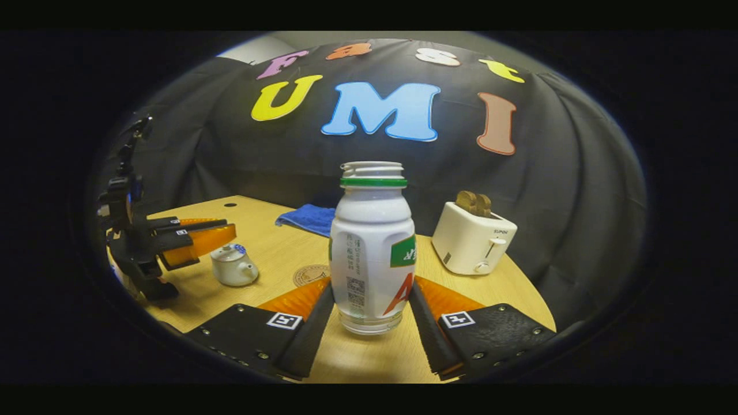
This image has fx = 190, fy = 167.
Query: How far away from the viewer does the teapot at (232, 266) sit (cm)? Number only.
Result: 20.6
Query: Distance of the surface at (444, 152) from the lens (cm)? Number only.
Result: 48.4
Query: Nearer to camera: the surface at (486, 325), or the surface at (268, 308)?
Result: surface at (486, 325)
